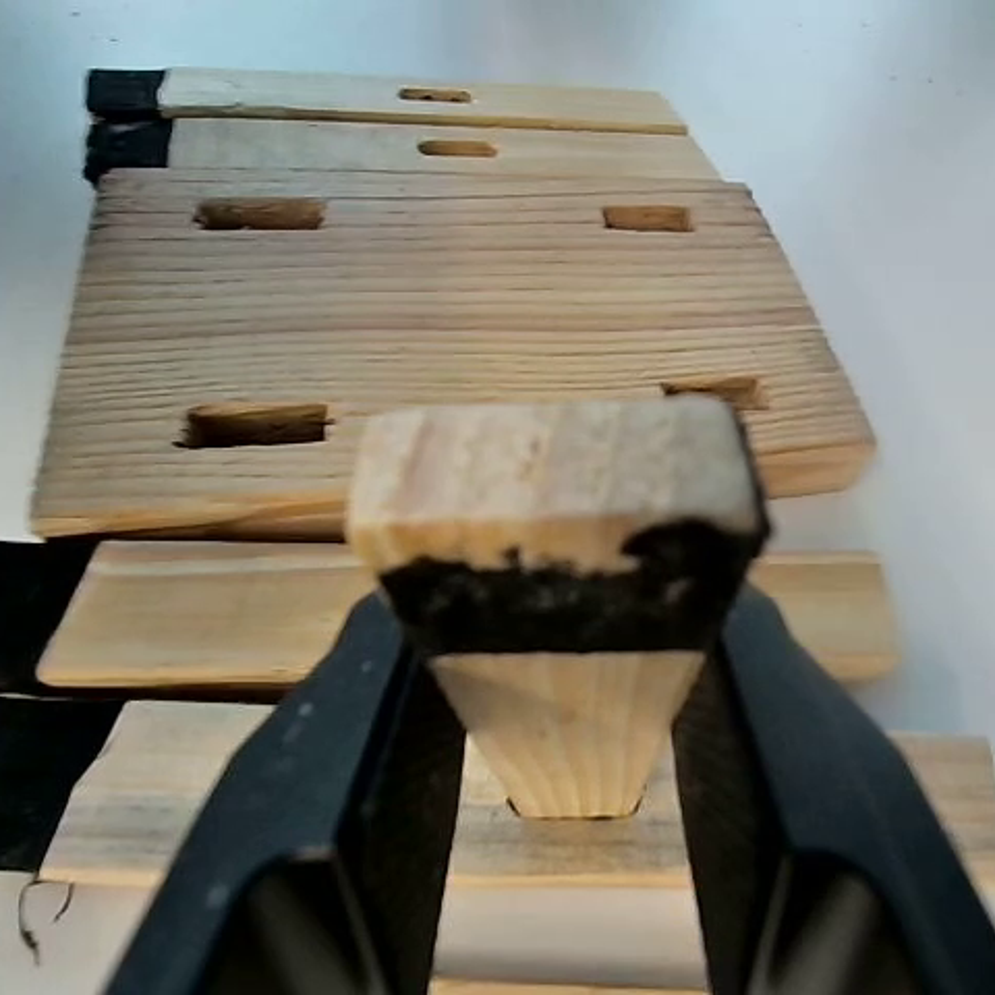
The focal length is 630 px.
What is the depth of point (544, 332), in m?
0.173
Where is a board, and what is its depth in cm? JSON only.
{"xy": [380, 299], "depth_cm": 17.2}
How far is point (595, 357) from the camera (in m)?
0.171
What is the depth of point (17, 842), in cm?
11.1
